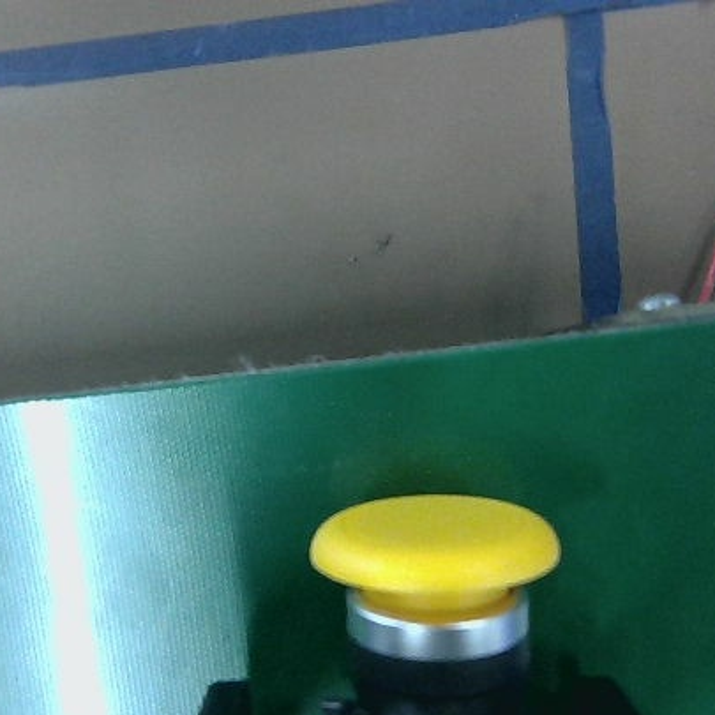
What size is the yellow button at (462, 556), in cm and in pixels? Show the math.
Actual size ≈ 4.0 cm
Opposite edges: (311, 556), (558, 556)
Apparent size = 558 - 311 = 247 px
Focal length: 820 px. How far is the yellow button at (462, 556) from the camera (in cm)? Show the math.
Distance = focal length × actual size / apparent size = 820 × 4.0 / 247 = 13.3 cm
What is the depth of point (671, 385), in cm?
14.7
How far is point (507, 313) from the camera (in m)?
0.219
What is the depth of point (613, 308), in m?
0.217
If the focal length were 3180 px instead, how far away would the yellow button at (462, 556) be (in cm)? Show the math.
Distance = focal length × actual size / apparent size = 3180 × 4.0 / 247 = 51.5 cm
